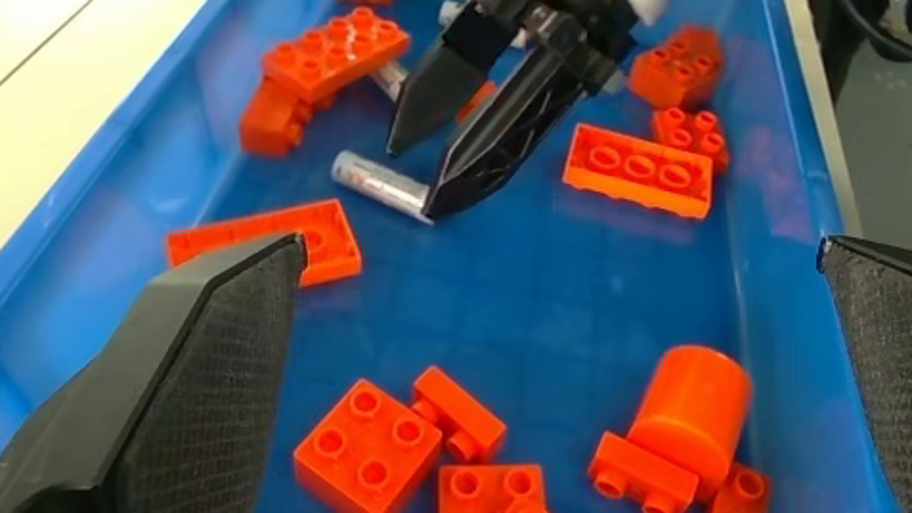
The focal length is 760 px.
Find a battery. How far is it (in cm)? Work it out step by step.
Location: (379, 184)
Edge pixels: (333, 163), (421, 202)
Size in the image = √((421 - 333)² + (202 - 163)²) = 96 px
Physical size ≈ 3.9 cm
Distance = focal length · physical size / size in the image = 760 · 3.9 / 96 = 30.9 cm
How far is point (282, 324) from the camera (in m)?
0.09
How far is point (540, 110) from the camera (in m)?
0.26
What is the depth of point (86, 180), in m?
0.22
